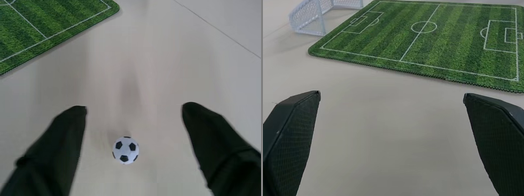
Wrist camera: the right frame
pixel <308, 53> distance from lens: 25.1 centimetres
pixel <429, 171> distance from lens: 13.0 centimetres
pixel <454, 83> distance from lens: 19.0 centimetres
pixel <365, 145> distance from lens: 14.6 centimetres
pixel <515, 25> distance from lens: 26.3 centimetres
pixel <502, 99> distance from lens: 17.2 centimetres
